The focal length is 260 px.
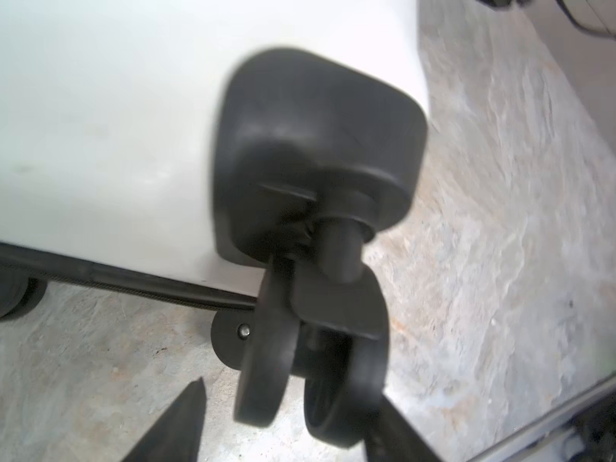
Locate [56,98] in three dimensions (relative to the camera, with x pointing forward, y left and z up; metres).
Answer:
(0.067, 0.070, 0.035)

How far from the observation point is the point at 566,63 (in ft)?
2.080

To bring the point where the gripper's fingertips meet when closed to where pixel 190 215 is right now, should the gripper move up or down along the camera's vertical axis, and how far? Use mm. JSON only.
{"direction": "up", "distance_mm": 60}

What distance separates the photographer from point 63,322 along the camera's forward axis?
0.202 m

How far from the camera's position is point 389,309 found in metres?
0.303

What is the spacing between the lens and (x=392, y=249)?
1.082ft

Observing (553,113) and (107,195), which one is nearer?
(107,195)

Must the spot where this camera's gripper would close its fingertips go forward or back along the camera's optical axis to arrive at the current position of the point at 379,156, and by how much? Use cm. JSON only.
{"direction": "back", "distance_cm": 1.9}

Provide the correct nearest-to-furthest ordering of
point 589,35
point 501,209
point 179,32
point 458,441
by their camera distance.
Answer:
point 179,32
point 458,441
point 501,209
point 589,35

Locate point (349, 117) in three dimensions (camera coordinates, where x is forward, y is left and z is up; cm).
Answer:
(7.0, -1.0, 2.7)

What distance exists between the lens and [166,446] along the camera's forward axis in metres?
0.057

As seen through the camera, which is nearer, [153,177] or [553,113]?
[153,177]

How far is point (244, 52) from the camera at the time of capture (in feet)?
0.229

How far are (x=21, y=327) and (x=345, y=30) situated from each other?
0.306 m

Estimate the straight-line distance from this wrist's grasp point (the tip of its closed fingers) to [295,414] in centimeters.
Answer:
18.2

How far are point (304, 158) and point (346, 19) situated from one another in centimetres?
4.2

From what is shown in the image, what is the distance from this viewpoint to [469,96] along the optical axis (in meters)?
0.467

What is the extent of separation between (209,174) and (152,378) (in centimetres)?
22.1

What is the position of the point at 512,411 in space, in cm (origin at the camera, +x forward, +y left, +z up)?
(31.3, -23.1, -19.3)

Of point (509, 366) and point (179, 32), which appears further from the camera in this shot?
point (509, 366)

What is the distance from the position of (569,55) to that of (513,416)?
2.299 feet

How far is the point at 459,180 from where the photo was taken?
40.1 centimetres

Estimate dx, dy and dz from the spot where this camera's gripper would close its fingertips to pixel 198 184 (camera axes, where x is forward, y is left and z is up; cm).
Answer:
(-1.4, 2.3, 6.8)

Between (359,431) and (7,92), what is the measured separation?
0.129m

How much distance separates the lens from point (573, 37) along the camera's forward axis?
0.620 metres

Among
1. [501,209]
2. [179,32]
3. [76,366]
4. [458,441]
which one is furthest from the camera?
[501,209]

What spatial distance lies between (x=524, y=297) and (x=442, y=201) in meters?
0.157
